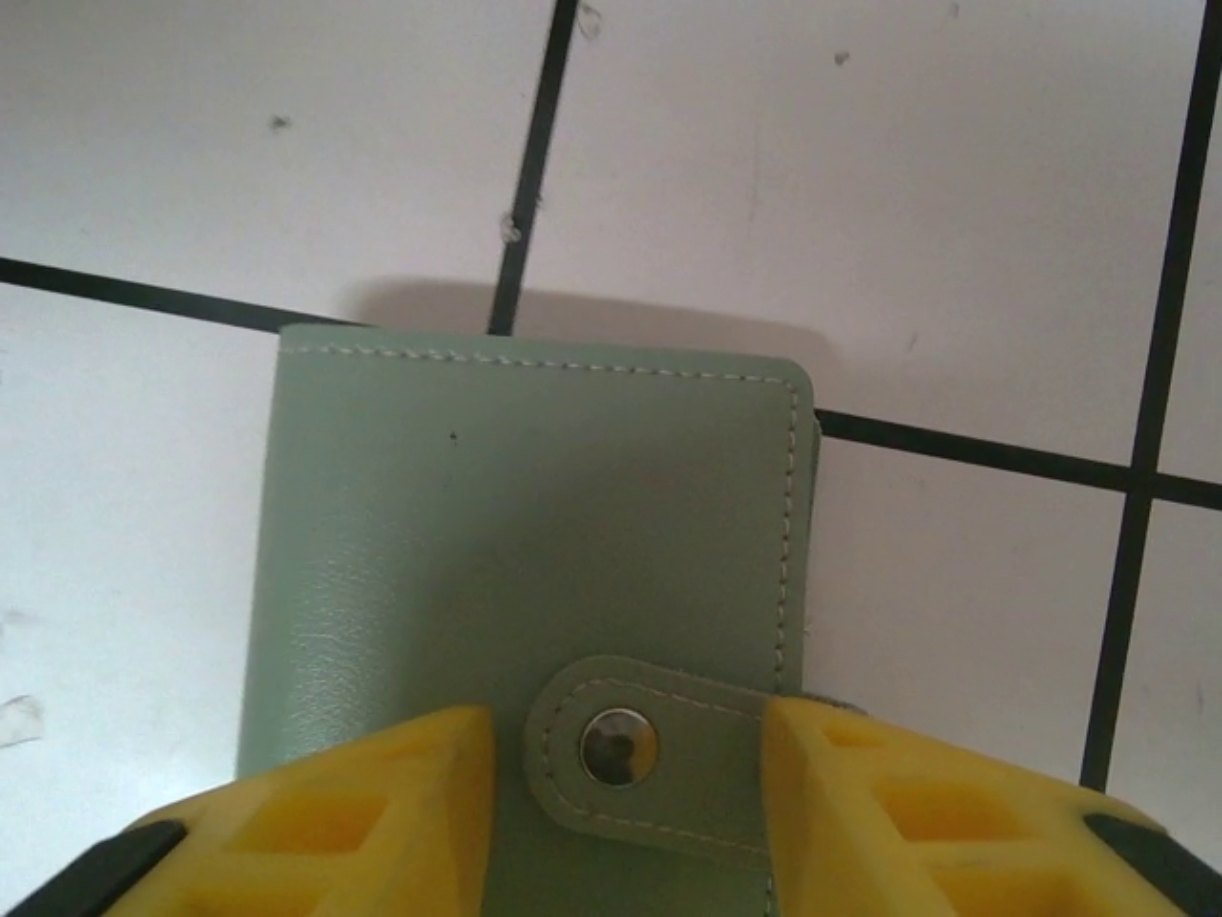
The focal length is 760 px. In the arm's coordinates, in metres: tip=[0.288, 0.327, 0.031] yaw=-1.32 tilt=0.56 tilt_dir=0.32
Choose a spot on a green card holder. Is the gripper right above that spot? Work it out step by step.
Green card holder: at (545, 533)
Where the gripper would land: (627, 744)
Offset right in the image ≈ -0.010 m
Offset up in the image ≈ 0.026 m
Image right, in the arm's axes = (cos(yaw), sin(yaw)) = (cos(-1.32), sin(-1.32)) = (0.248, -0.969)
Image up, in the arm's axes = (-sin(yaw), cos(yaw)) = (0.969, 0.248)
Move = offset right × image right + offset up × image up = -0.010 × (0.248, -0.969) + 0.026 × (0.969, 0.248) = (0.023, 0.016) m
Target = tip + move = (0.288, 0.327) + (0.023, 0.016) = (0.311, 0.343) m
Distance to move = √(0.023² + 0.016²) = 0.028 m
Lined up (within 0.02 m)? 0.028 ≥ 0.02, so no
